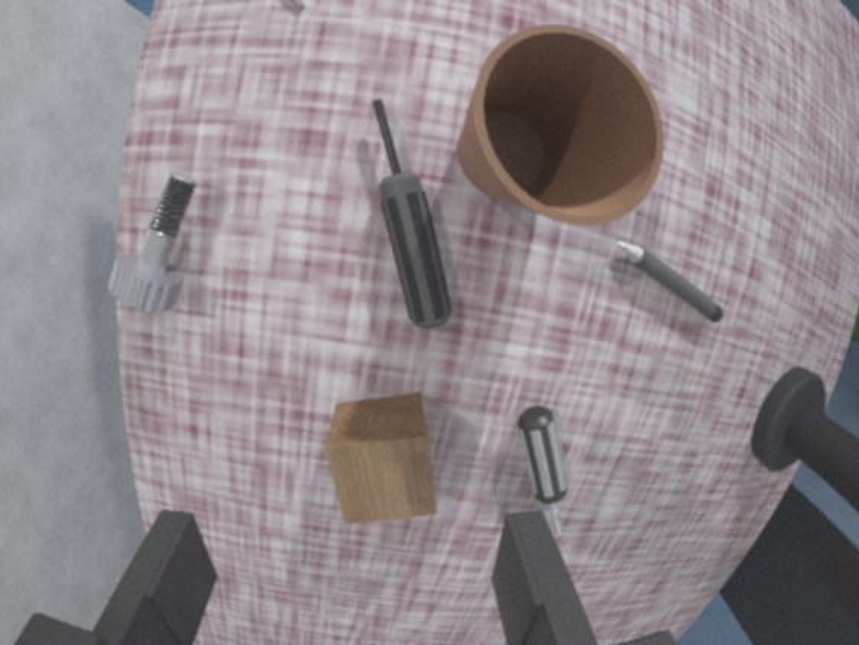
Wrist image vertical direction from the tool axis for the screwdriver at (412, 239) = up
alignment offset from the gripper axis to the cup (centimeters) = 9 right / 11 up
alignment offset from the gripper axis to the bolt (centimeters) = 11 left / 5 up
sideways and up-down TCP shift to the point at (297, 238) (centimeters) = 3 left / 6 up
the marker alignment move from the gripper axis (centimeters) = 17 right / 5 up
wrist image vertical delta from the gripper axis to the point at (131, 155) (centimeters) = 11 up
